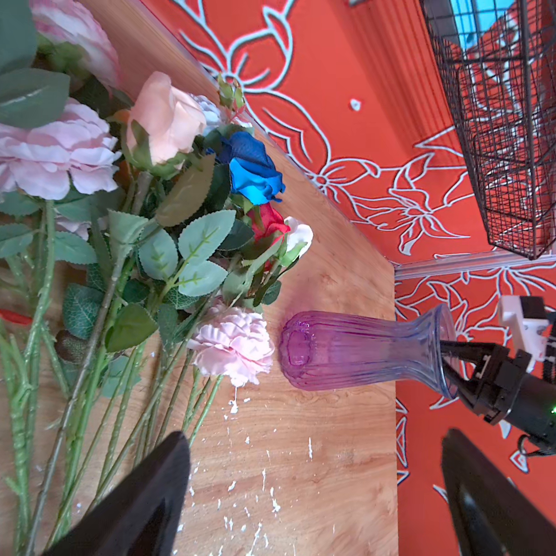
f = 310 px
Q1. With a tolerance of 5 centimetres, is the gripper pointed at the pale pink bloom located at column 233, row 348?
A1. no

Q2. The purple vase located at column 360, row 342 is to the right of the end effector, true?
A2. yes

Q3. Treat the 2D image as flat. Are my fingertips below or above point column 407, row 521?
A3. In the 2D image, the fingertips are above point column 407, row 521.

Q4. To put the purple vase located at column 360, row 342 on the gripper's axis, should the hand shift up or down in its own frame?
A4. To aim directly at the purple vase located at column 360, row 342, the end effector must shift, in its own frame, down.

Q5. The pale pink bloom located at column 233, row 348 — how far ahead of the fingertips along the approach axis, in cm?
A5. Something like 14.6 centimetres.

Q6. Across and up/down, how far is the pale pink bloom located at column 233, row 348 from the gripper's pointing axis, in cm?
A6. Shift 6.5 centimetres to the left and 8.7 centimetres down.

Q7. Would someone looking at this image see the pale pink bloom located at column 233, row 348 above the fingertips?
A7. Yes.

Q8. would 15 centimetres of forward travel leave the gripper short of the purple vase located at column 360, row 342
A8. yes

